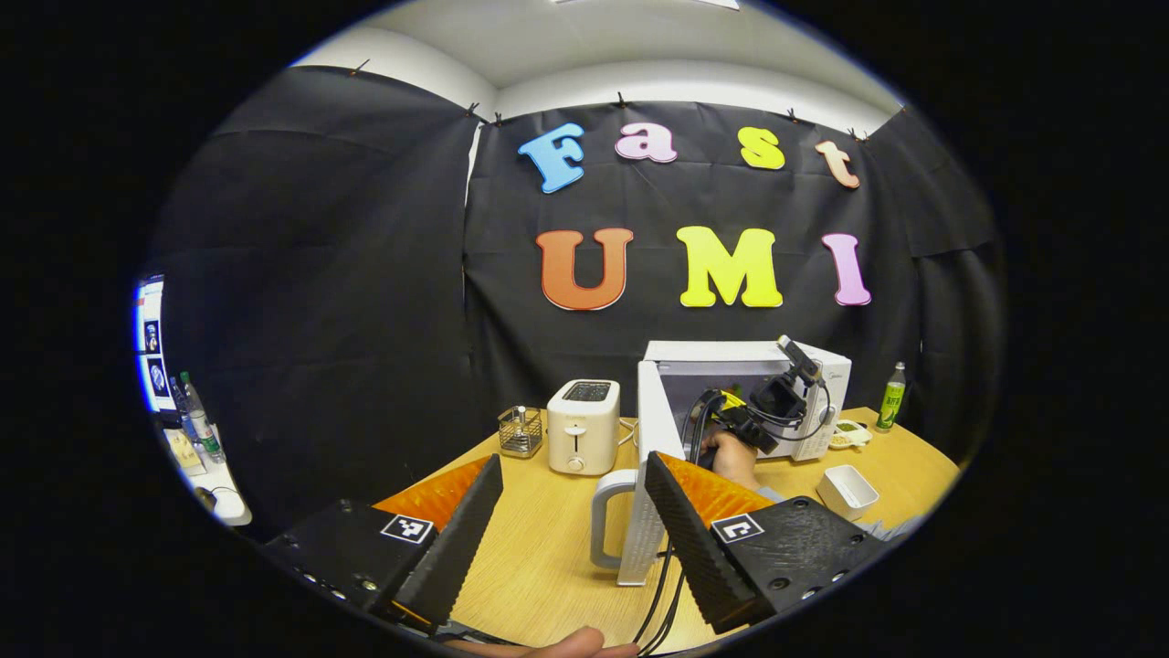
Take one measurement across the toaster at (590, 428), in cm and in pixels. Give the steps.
Real size ~ 12.5 cm
Endpoints: (547, 428), (618, 428)
Apparent size = 618 - 547 = 71 px
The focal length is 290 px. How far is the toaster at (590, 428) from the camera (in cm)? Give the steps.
Depth = focal length * real size / apparent size = 290 * 12.5 / 71 = 51.1 cm
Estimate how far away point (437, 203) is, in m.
0.780
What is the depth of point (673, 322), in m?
0.841
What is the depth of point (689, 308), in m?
0.830
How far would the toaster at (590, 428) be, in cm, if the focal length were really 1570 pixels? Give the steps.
Depth = focal length * real size / apparent size = 1570 * 12.5 / 71 = 276.4 cm
